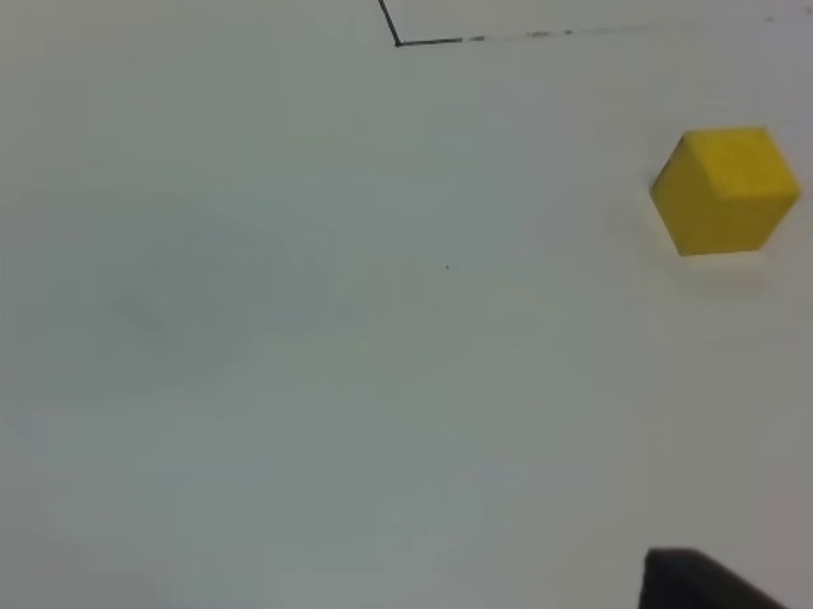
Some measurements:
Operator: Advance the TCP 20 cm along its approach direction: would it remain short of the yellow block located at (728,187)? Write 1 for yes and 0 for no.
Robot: 1
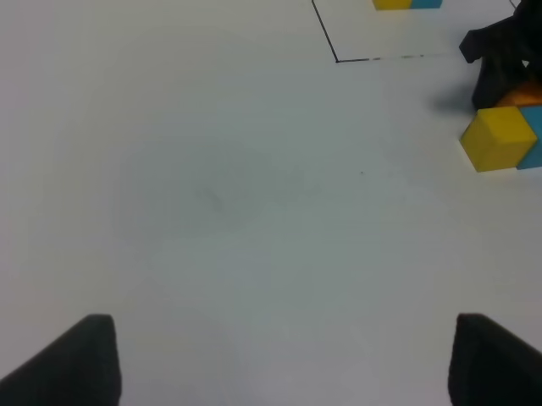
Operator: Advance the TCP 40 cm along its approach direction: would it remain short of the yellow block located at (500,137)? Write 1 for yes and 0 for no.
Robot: 0
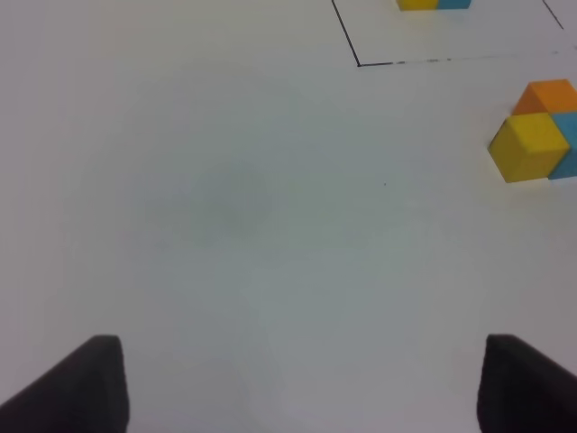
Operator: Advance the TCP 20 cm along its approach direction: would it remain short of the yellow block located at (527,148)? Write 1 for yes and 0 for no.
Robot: 1
